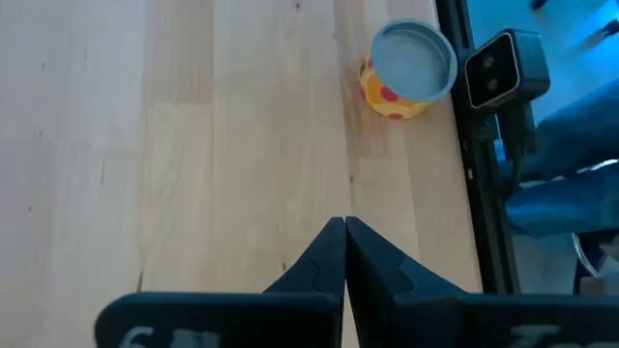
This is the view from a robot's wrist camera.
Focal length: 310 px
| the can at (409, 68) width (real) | 6 centimeters |
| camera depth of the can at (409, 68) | 22 centimeters |
